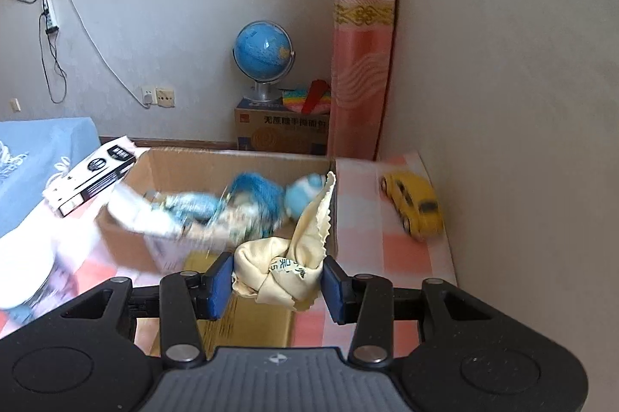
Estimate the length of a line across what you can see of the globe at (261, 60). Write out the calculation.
Real size ≈ 18.9 cm
Endpoints: (239, 67), (294, 52)
Size in pixels = √((294 − 239)² + (67 − 52)²) = 57 px
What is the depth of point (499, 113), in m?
0.240
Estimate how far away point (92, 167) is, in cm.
43.6
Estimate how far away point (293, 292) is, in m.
0.123
